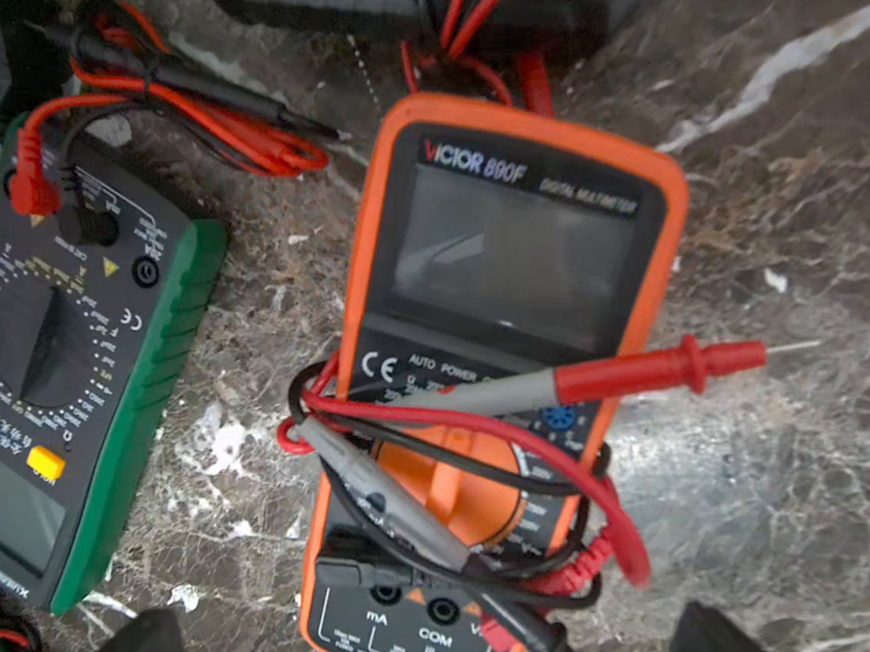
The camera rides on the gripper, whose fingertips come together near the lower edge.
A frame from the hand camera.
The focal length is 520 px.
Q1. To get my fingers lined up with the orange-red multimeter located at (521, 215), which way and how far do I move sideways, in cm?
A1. Right 2.3 cm.

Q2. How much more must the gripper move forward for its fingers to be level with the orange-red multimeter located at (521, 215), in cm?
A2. 6.9 cm.

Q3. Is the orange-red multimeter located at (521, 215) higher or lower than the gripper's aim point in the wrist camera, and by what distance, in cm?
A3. Up 5.5 cm.

